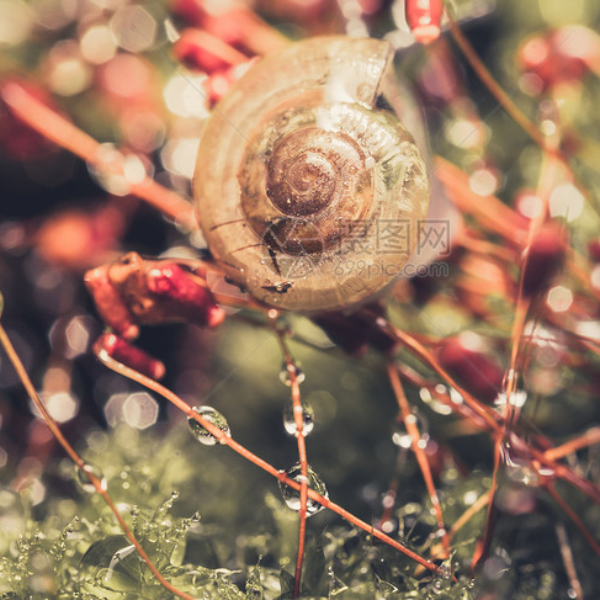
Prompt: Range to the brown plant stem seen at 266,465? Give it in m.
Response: 0.028

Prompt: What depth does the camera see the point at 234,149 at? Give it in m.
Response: 0.027

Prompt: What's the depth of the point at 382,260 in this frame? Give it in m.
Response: 0.026

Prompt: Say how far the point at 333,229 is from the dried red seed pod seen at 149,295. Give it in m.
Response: 0.006

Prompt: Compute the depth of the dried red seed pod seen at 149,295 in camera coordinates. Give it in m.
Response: 0.028

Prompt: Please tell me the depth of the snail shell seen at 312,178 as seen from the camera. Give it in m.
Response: 0.025

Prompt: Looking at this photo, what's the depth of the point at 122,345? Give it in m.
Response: 0.029

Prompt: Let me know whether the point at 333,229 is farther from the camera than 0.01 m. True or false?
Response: true

